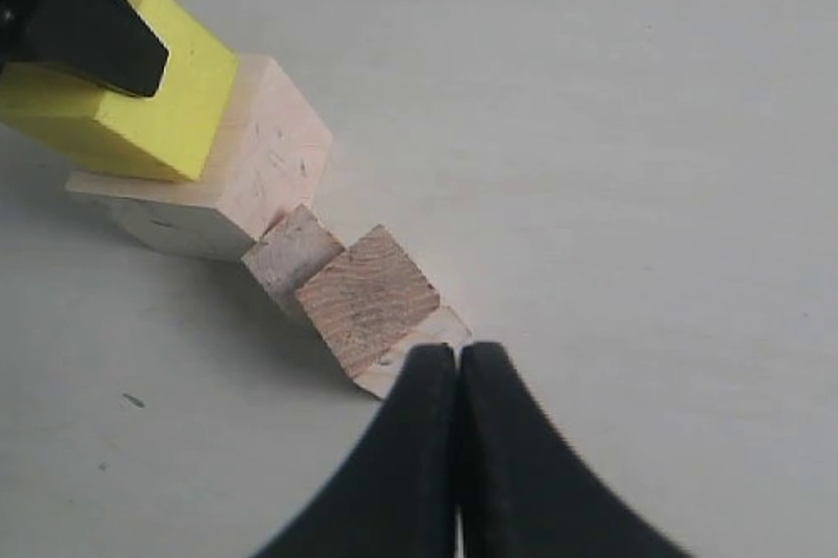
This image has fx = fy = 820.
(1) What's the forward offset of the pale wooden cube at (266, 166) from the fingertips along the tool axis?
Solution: 26.0cm
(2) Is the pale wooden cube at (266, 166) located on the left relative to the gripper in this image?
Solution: yes
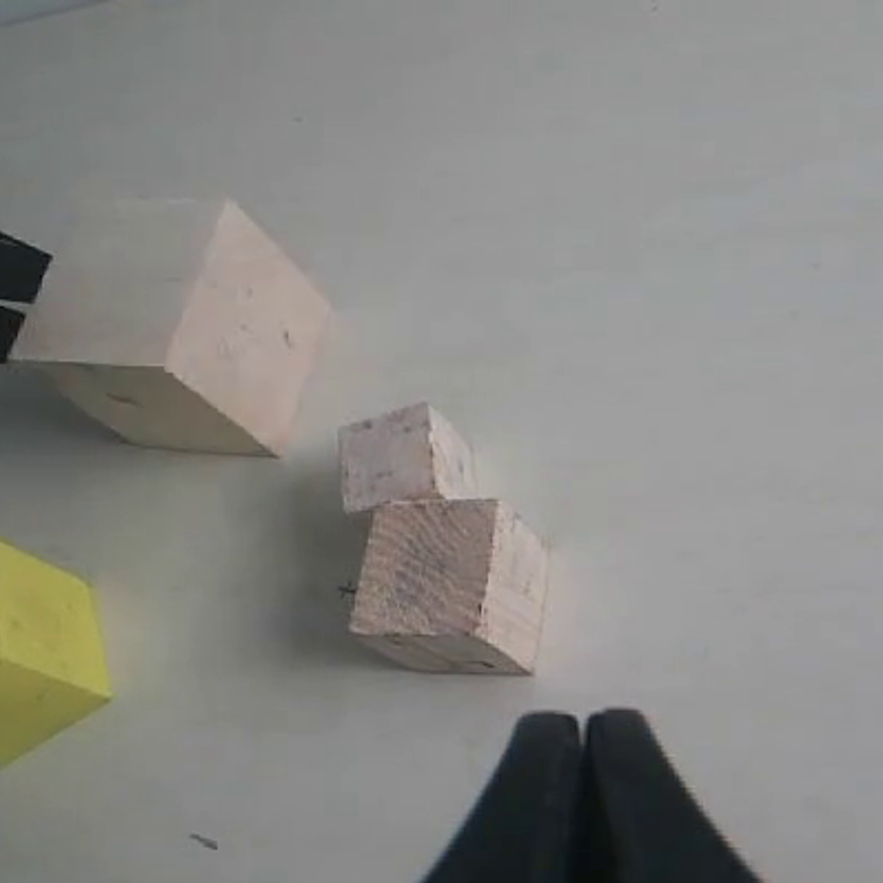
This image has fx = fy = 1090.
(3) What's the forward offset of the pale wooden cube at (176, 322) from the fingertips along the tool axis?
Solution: 30.4cm
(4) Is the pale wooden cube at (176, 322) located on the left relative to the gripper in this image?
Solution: yes
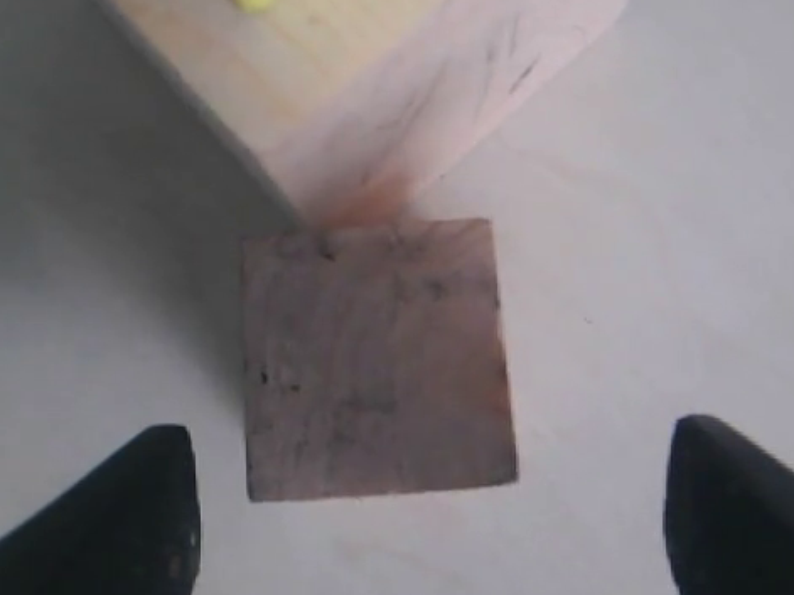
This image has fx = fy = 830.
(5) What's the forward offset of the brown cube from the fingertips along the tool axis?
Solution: 0.5cm
